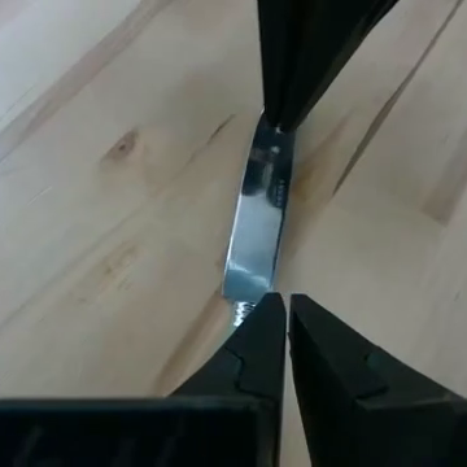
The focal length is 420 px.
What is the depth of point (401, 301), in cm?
15.4
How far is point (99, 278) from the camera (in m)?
0.15
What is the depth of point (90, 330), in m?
0.15
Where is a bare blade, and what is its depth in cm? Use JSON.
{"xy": [266, 179], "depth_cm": 16.9}
